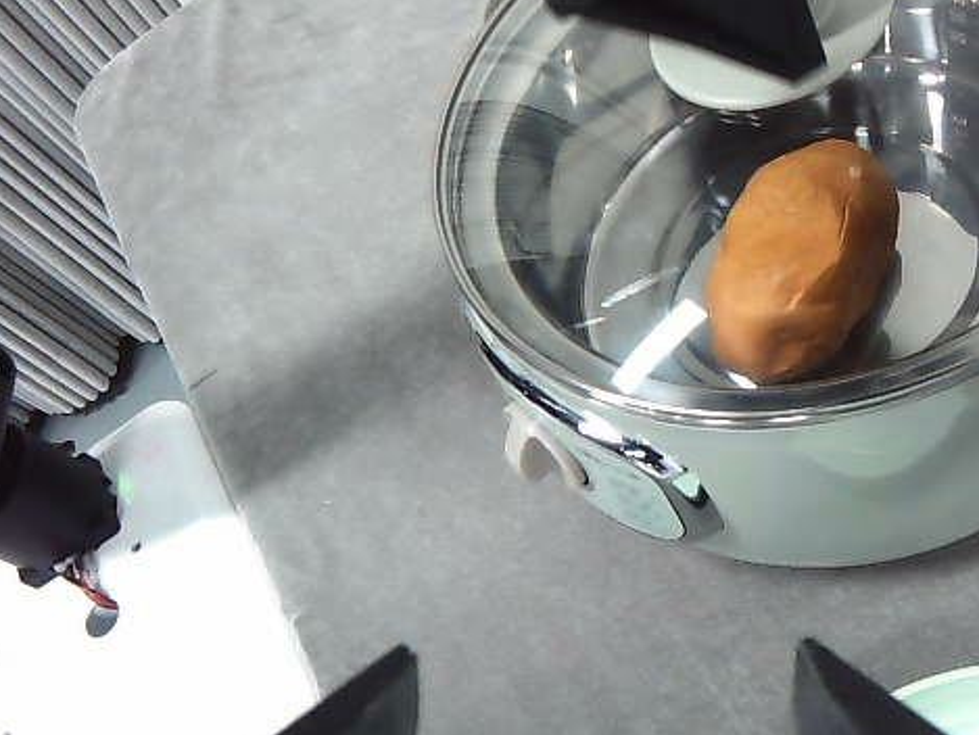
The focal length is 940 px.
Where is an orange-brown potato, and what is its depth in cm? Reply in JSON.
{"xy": [804, 255], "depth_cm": 31.2}
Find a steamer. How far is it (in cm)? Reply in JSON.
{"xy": [836, 452], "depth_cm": 26.4}
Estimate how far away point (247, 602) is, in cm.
44.4
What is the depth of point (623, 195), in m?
0.42
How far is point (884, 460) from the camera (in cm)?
26.9
